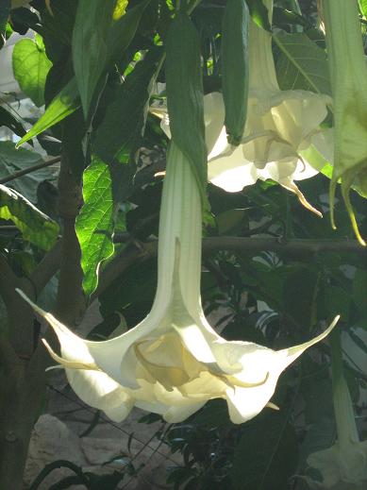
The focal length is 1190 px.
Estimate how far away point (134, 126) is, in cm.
104.3
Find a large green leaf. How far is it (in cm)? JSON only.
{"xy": [187, 94], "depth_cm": 90.8}
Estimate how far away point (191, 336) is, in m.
0.85
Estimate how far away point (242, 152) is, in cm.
99.0
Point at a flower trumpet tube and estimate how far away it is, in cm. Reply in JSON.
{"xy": [173, 333], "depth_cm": 86.6}
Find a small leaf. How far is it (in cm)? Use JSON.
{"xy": [95, 222], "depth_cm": 102.7}
